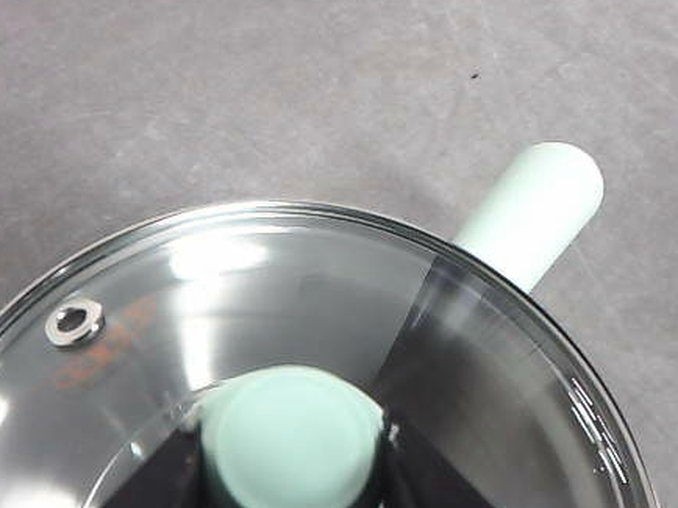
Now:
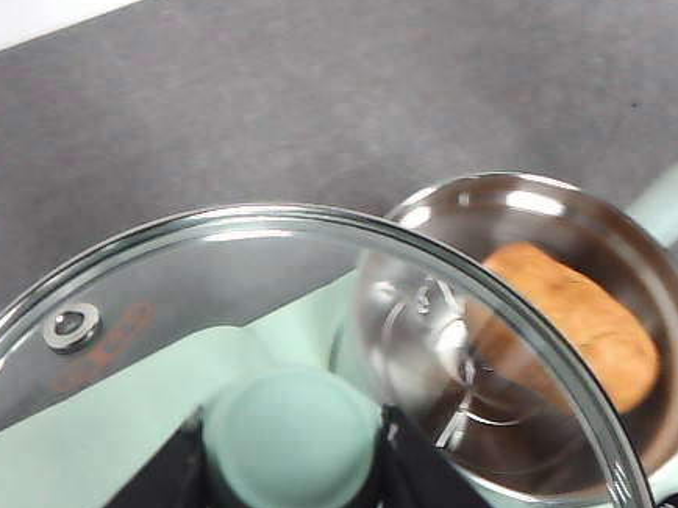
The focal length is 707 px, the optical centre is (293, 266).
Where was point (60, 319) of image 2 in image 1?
moved
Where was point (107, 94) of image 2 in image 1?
out of view
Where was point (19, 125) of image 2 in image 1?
out of view
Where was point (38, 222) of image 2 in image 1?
out of view
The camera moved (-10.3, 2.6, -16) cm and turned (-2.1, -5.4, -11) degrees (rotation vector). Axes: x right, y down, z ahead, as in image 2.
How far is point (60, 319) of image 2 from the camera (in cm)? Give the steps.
Same point in image 1: it moved, so can't triangulate
Estimated depth ≈ 16.4 cm
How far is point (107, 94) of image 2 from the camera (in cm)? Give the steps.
Same point in image 1: out of view, so can't triangulate
Estimated depth ≈ 53.3 cm
